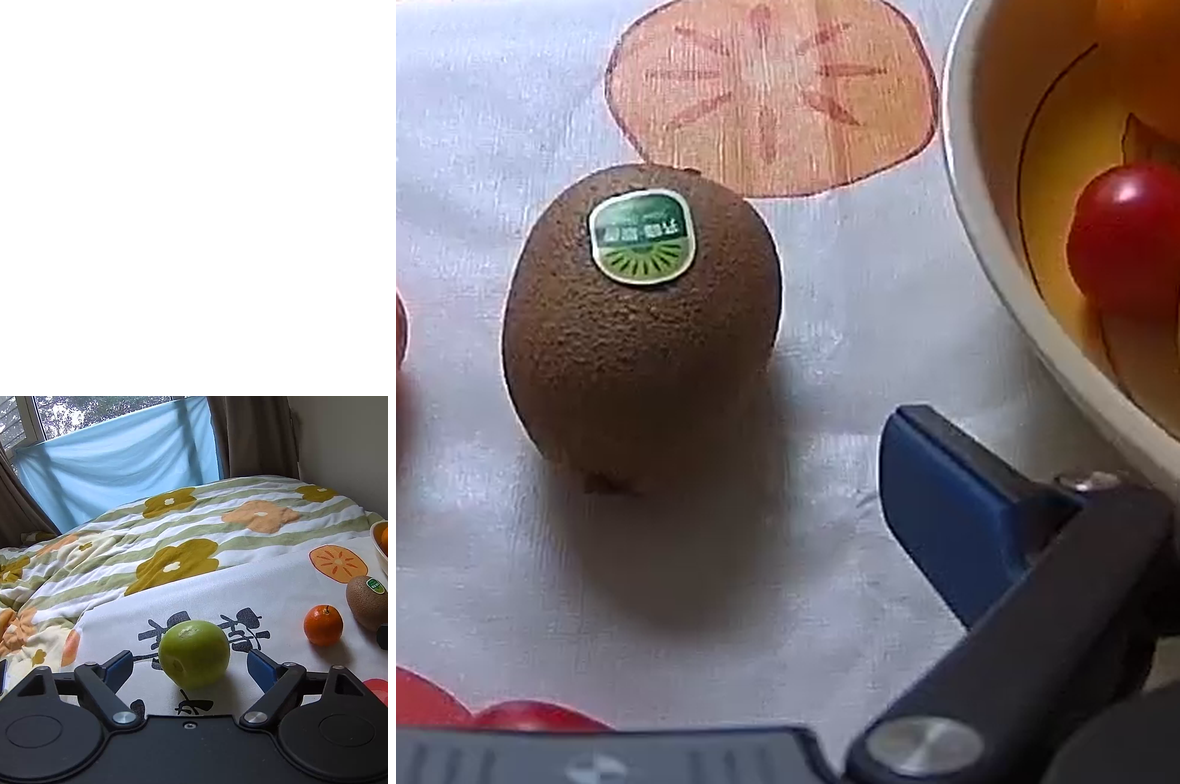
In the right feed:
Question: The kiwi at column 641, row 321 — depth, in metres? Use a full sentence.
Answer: The camera sees the kiwi at column 641, row 321 at a depth of 0.186 m.

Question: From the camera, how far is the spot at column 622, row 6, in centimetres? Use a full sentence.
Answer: The range from the camera to the spot at column 622, row 6 is 28.7 cm.

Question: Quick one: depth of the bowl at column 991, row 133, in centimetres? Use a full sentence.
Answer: The z-distance from the camera to the bowl at column 991, row 133 is 22.5 cm.

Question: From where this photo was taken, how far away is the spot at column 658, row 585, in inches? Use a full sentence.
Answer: The depth of the spot at column 658, row 585 is 7.7 in.

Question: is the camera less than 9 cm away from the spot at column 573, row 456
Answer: No.

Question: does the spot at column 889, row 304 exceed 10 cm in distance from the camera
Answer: Yes.

